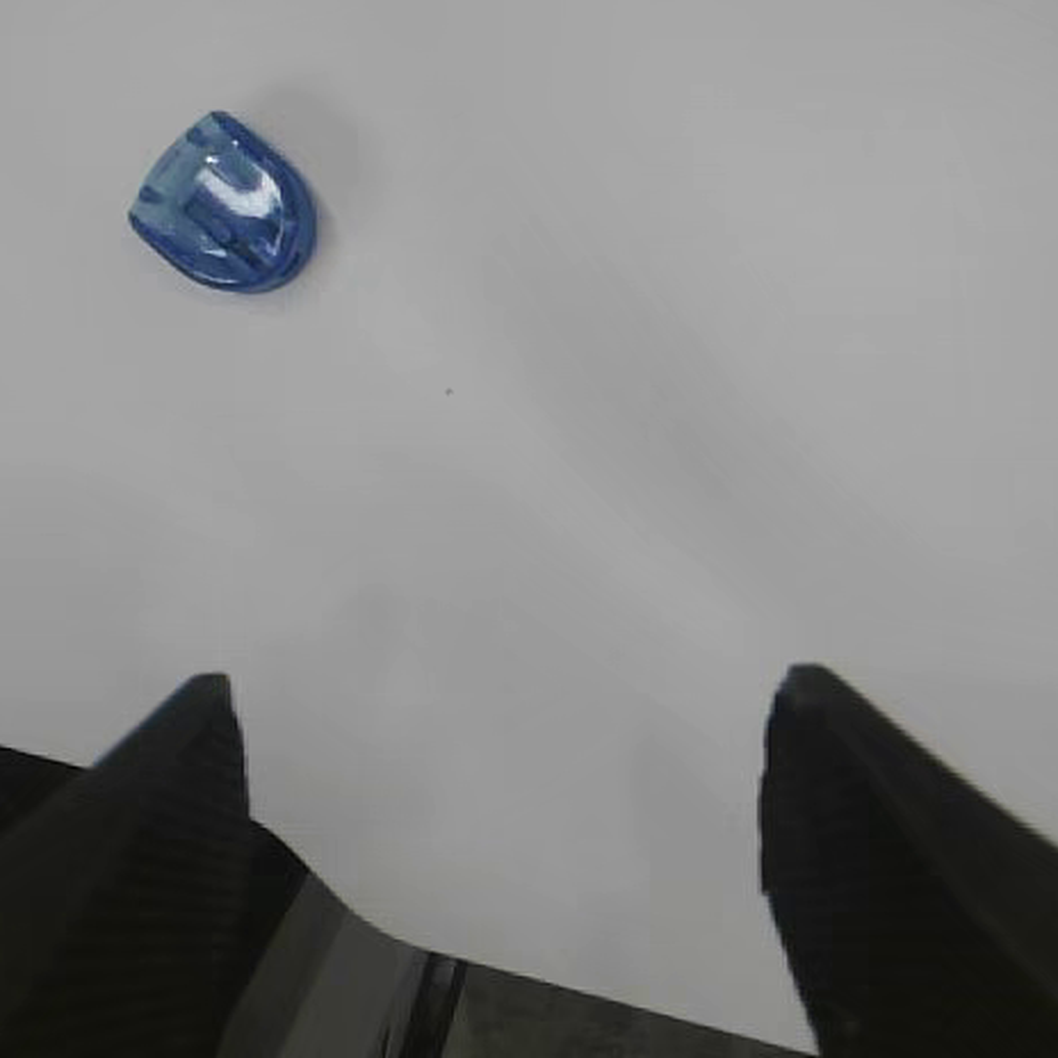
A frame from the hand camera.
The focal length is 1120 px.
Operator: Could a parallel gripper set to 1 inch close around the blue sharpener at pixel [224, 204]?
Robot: no
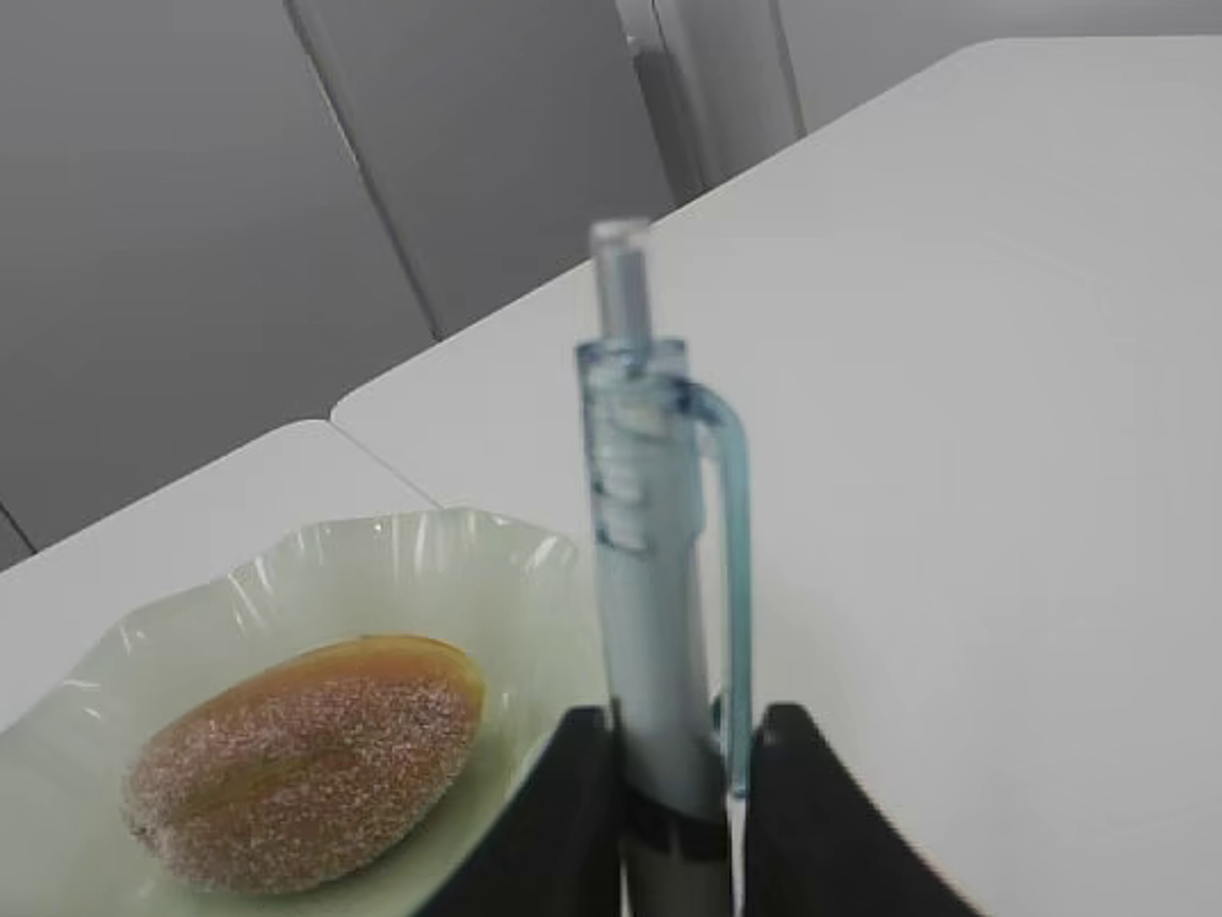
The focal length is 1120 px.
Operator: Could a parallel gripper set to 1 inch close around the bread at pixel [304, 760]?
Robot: no
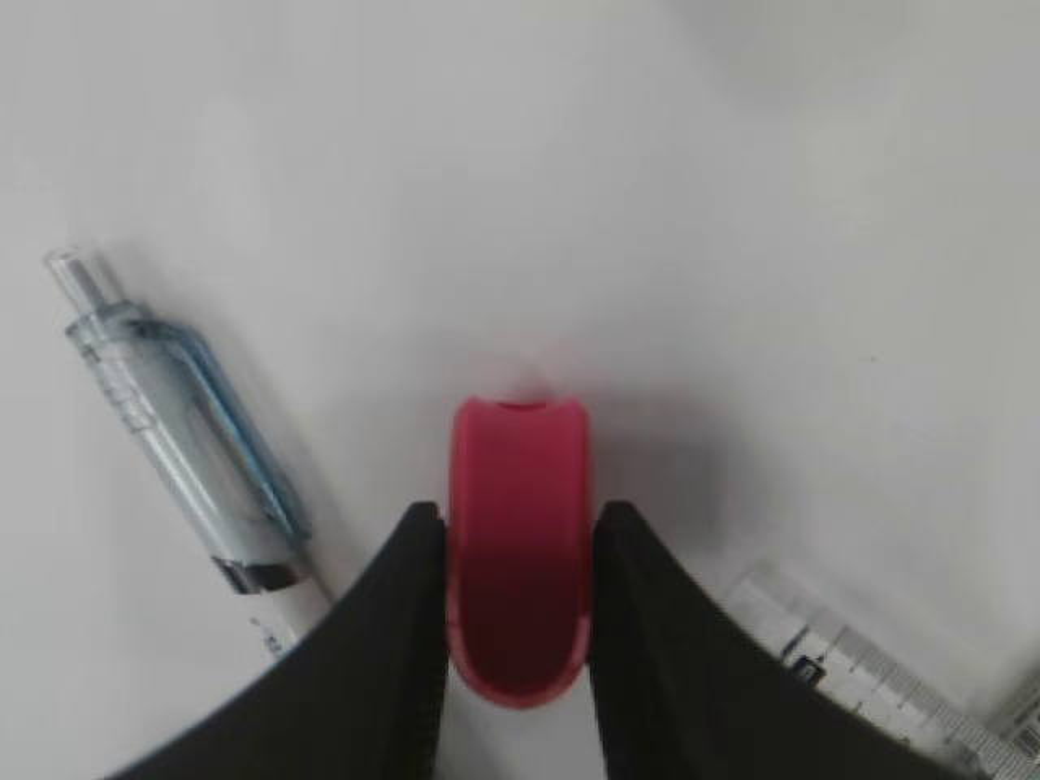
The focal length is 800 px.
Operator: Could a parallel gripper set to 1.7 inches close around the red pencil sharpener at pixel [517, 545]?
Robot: yes
